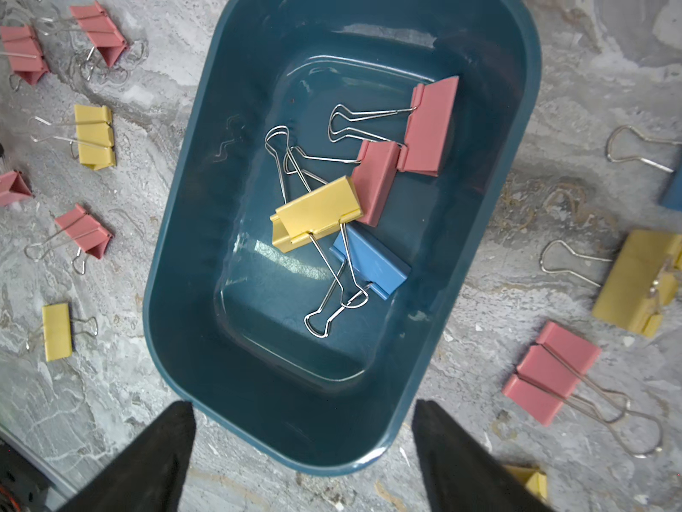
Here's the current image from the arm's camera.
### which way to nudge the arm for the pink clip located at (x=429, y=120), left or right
Right, that's it.

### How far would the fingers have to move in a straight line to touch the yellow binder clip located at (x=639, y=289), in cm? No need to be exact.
My estimate: 19 centimeters.

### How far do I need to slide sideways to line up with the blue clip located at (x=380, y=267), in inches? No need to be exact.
Something like 2 inches to the right.

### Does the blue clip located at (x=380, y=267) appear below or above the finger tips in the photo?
The blue clip located at (x=380, y=267) appears above the finger tips in the photo.

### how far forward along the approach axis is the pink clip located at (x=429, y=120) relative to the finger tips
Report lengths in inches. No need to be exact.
Estimated 5 inches.

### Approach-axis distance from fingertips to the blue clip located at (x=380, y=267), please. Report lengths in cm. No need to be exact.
That'd be 10 centimeters.

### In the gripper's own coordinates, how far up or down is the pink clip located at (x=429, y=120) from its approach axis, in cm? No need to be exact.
Shift 8 centimeters up.

